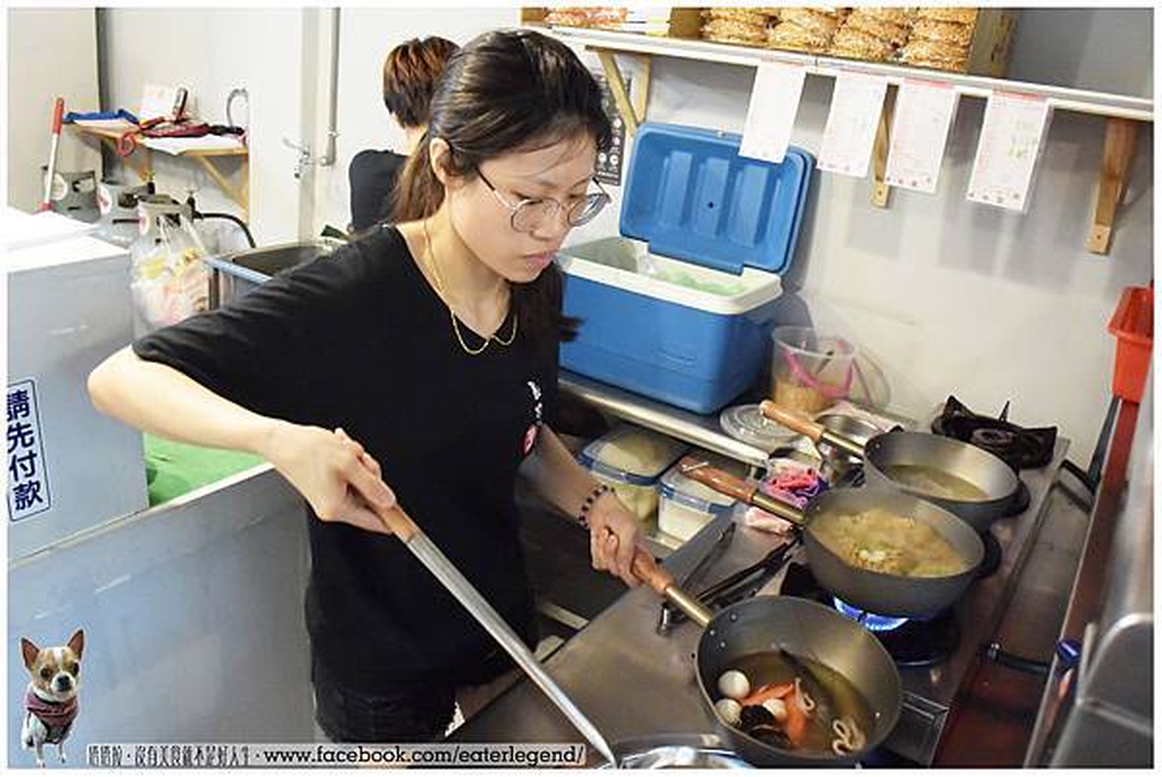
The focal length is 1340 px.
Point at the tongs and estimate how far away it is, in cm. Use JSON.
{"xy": [740, 582], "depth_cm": 177.2}
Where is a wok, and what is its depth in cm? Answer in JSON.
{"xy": [851, 574], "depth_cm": 155.6}
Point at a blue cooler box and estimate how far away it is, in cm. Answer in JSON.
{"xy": [686, 270], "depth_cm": 278.4}
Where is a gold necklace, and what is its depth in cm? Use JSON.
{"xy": [452, 312], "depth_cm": 167.6}
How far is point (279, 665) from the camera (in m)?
2.216
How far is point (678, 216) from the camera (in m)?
2.795
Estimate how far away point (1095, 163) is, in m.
2.333
